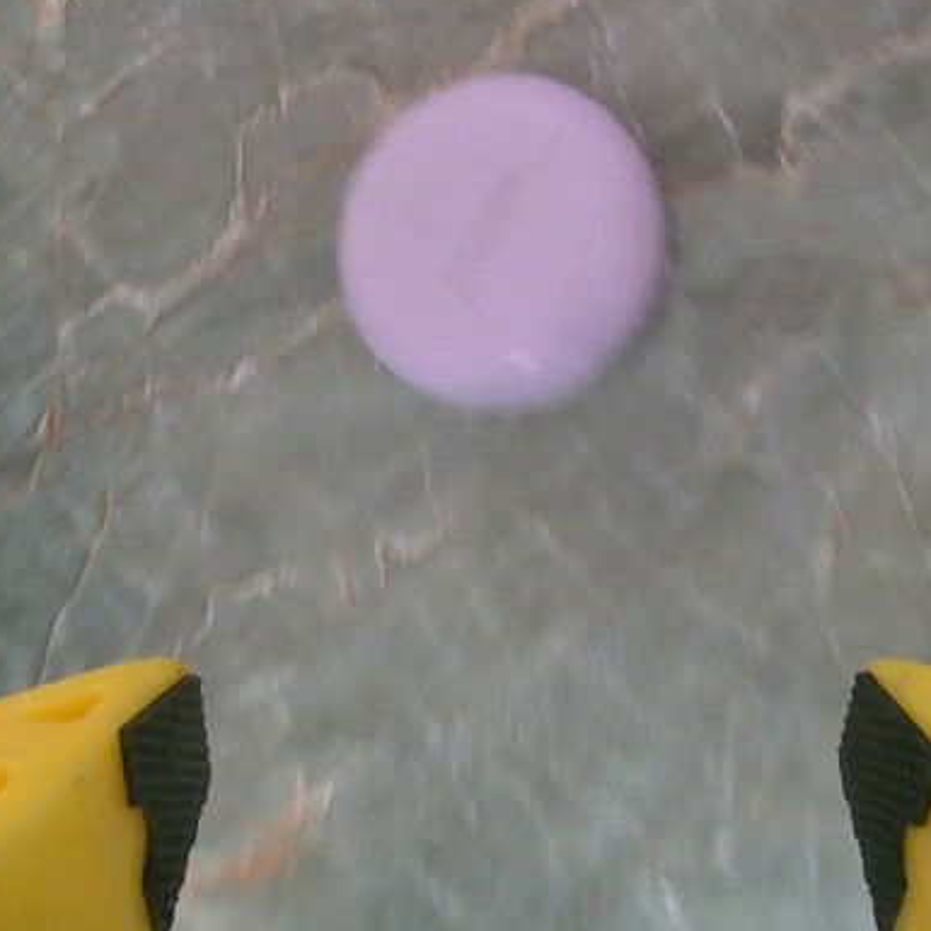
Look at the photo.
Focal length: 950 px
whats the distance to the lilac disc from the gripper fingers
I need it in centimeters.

Roughly 6.7 cm.

